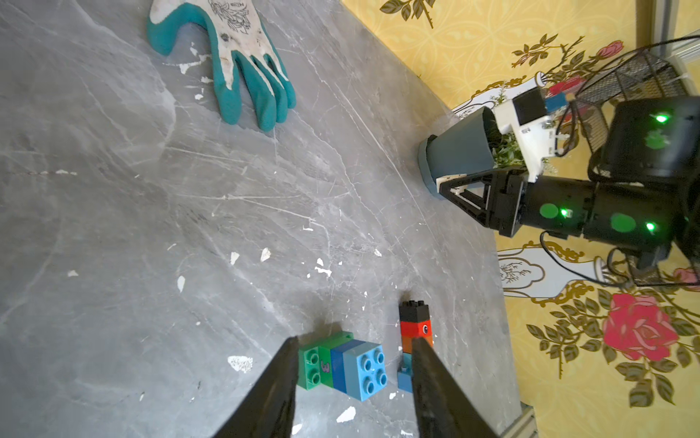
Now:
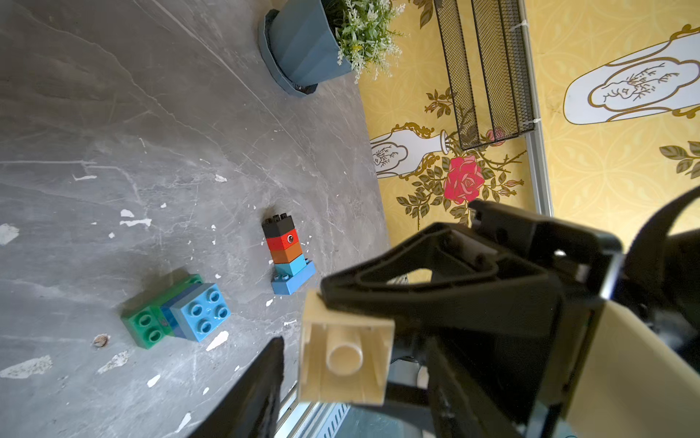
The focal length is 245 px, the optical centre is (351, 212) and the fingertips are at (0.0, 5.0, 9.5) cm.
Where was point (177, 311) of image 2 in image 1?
[350, 358]
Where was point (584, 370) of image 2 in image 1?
out of view
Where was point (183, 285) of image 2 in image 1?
[342, 338]
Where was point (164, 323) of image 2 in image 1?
[326, 369]
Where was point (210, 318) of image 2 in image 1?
[373, 380]
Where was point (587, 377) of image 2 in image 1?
out of view
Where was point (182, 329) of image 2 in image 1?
[346, 381]
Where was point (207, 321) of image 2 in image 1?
[371, 381]
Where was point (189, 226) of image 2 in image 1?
[350, 286]
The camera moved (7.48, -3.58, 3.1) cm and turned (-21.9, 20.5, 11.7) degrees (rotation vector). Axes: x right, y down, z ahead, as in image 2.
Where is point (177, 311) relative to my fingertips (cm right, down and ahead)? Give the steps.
In image 1: (350, 358)
Lens distortion: small
Corrected for the turn = (350, 358) rotated by (21.9, -20.5, -11.7) degrees = (283, 260)
Parallax in x = 283 − 177 = 106 px
Pixels from centre = 283 − 351 = -68 px
Depth = (focal length × move right − pixels from centre × move ahead) ÷ parallax = (245 × 7.48 − (-68) × 3.1) ÷ 106 = (1832.6 − (-210.8)) ÷ 106 = 2043.4 ÷ 106 = 19.3 cm
Right of the camera ≈ -13.8 cm
Down from the camera ≈ 7.3 cm
From the fingertips = (right, down, depth) − fingertips = (-13.8, 7.3, 19.3) − (0.0, 5.0, 9.5) = (-13.8, 2.3, 9.8) cm
Between the fingers? no
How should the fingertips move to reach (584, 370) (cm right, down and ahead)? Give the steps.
In image 1: out of view, so can't triangulate
Depth ≈ 8.4 cm
Right of the camera ≈ 8.1 cm
Down from the camera ≈ 5.1 cm
From the fingertips = (right, down, depth) − fingertips = (8.1, 5.1, 8.4) − (0.0, 5.0, 9.5) = (8.1, 0.1, -1.1) cm
Between the fingers? no
